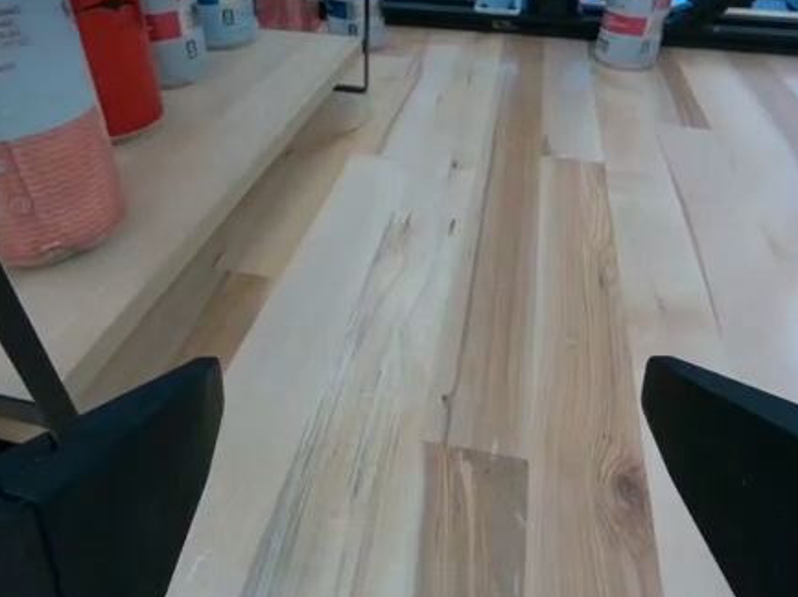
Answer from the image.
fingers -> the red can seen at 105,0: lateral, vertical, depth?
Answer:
5.8 inches left, 3.4 inches up and 9.1 inches forward
